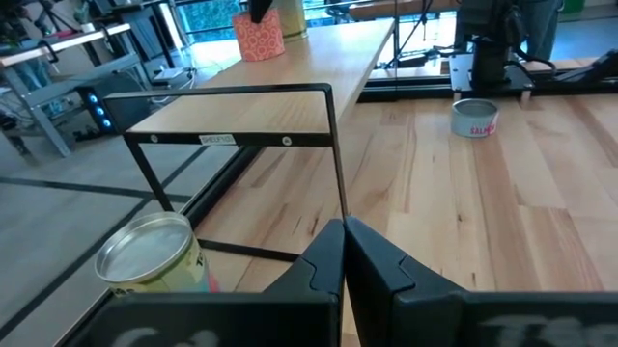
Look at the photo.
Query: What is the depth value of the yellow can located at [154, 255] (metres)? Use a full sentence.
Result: The camera's distance to the yellow can located at [154, 255] comes out to 0.22 m.
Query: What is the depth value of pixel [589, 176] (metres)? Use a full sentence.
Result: The camera's distance to pixel [589, 176] comes out to 0.35 m.
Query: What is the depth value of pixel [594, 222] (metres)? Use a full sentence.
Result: The camera's distance to pixel [594, 222] comes out to 0.30 m.
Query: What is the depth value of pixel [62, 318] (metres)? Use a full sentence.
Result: The camera's distance to pixel [62, 318] comes out to 1.34 m.
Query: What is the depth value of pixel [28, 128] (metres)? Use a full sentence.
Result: The camera's distance to pixel [28, 128] comes out to 2.79 m.
